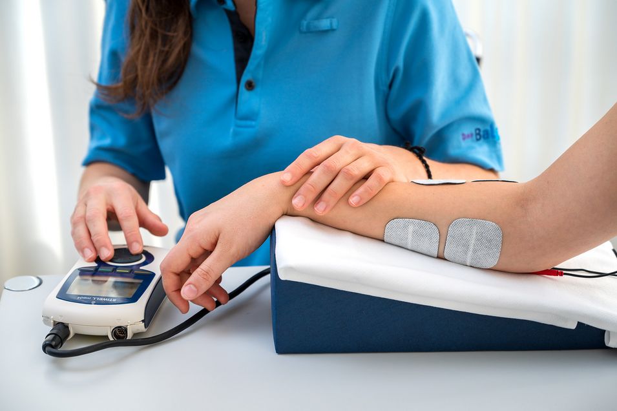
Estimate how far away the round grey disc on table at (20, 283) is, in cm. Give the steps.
Edge pixels: (3, 285), (42, 281)
Real size ≈ 5.3 cm
Size in pixels = sqrt((42 - 3)^2 + (285 - 281)^2) = 39 px
Focal length ≈ 530 px
Distance from the camera = focal length * real size / size in pixels = 530 * 5.3 / 39 = 72.0 cm
